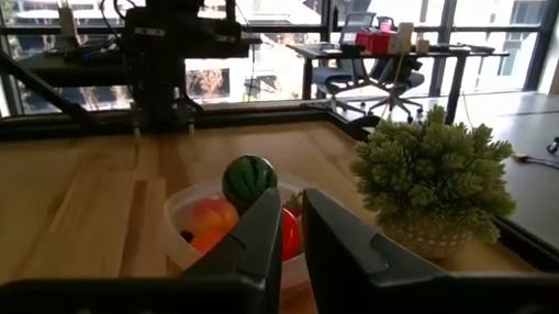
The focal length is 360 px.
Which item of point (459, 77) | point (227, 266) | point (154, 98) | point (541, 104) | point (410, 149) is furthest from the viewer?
point (541, 104)

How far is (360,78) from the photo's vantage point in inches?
143.09

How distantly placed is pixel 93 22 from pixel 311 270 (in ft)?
13.01

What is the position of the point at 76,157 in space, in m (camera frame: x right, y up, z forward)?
(-0.366, -0.001, 0.620)

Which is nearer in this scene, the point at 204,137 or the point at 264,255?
the point at 264,255

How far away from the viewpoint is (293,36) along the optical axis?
4.20m

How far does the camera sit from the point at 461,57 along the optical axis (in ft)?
11.10

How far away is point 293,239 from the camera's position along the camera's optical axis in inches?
13.81

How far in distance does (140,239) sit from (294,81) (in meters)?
3.58

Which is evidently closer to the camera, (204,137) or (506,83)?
(204,137)

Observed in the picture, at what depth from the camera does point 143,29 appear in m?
0.53

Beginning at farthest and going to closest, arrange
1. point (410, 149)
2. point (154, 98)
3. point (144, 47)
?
point (154, 98) → point (144, 47) → point (410, 149)

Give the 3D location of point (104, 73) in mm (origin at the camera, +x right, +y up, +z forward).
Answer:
(-537, 258, 1056)

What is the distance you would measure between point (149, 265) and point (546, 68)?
6.36 meters

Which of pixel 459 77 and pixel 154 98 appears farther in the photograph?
pixel 459 77

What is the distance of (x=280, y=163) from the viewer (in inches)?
25.23

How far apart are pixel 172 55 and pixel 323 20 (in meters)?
4.02

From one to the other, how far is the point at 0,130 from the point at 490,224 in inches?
33.09

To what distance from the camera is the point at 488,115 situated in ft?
15.18

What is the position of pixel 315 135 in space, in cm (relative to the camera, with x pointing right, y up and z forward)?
(7.8, 4.8, 79.4)

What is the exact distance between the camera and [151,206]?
477 millimetres

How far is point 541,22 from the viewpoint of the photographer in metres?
5.06

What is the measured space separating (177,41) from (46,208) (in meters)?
0.31
